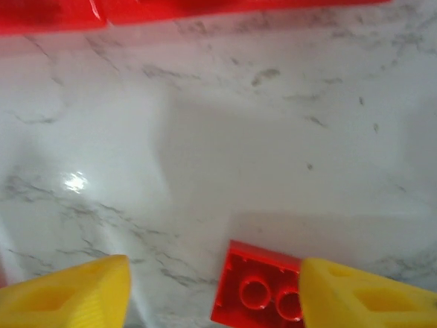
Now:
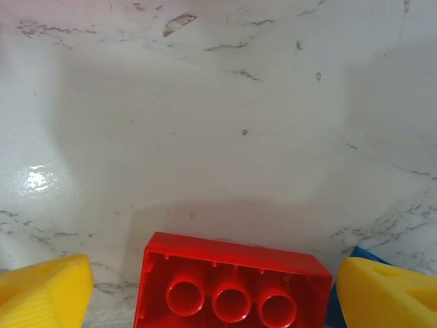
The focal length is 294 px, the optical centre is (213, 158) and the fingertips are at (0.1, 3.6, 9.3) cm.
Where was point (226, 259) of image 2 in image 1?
[291, 267]
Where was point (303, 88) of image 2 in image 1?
[362, 135]
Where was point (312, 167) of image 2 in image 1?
[364, 200]
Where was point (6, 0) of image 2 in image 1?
[137, 50]
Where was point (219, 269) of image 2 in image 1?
[284, 275]
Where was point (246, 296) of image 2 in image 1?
[300, 298]
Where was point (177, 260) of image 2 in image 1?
[251, 263]
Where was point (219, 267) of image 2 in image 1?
[285, 273]
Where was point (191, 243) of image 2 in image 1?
[260, 252]
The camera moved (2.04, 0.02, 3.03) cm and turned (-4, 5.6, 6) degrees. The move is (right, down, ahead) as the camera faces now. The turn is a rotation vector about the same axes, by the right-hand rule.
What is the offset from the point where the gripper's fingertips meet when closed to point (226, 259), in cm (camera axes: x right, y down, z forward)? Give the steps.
Same point in image 1: (291, 267)
Lens distortion: small
Corrected for the turn = (291, 267) rotated by (4, -5.6, -6) degrees = (269, 235)
Parallax in x = 269 - 226 = 43 px
Pixels from centre = 269 - 213 = 56 px
Depth = (focal length * move right - pixels from centre * move ahead) / parallax = (294 * 2.04 - 56 * 3.03) / 43 = (599.76 - 169.68) / 43 = 430.08 / 43 = 10.0 cm
Right of the camera = (x - centre x) * depth / focal length = (226 - 213) * 10.0 / 294 = 0.4 cm
Down from the camera = (y - centre y) * depth / focal length = (259 - 158) * 10.0 / 294 = 3.4 cm
From the fingertips = (right, down, depth) - fingertips = (0.4, 3.4, 10.0) - (0.1, 3.6, 9.3) = (0.3, -0.2, 0.7) cm
Between the fingers? maybe
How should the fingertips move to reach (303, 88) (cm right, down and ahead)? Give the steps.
Same point in image 1: (362, 135)
Lens distortion: small
Corrected for the turn = (362, 135) rotated by (4, -5.6, -6) degrees = (325, 102)
Parallax in x = 325 - 303 = 22 px
Pixels from centre = 325 - 213 = 112 px
Depth = (focal length * move right - pixels from centre * move ahead) / parallax = (294 * 2.04 - 112 * 3.03) / 22 = (599.76 - 339.36) / 22 = 260.4 / 22 = 11.8 cm
Right of the camera = (x - centre x) * depth / focal length = (303 - 213) * 11.8 / 294 = 3.6 cm
Down from the camera = (y - centre y) * depth / focal length = (88 - 158) * 11.8 / 294 = -2.8 cm
From the fingertips = (right, down, depth) - fingertips = (3.6, -2.8, 11.8) - (0.1, 3.6, 9.3) = (3.5, -6.4, 2.5) cm
Between the fingers? no
